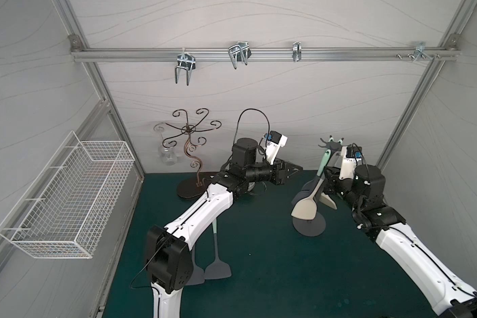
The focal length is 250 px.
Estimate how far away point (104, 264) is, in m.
0.947
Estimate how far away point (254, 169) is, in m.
0.696
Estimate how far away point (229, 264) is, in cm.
91.3
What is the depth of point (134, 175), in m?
1.235
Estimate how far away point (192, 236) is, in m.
0.525
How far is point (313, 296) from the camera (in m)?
0.862
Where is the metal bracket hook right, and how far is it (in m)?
(420, 48), 0.780 m
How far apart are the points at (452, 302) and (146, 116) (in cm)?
108.4
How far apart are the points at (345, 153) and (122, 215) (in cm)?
95.9
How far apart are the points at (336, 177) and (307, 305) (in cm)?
45.3
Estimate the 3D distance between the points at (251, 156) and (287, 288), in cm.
51.0
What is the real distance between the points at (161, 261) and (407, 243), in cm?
51.3
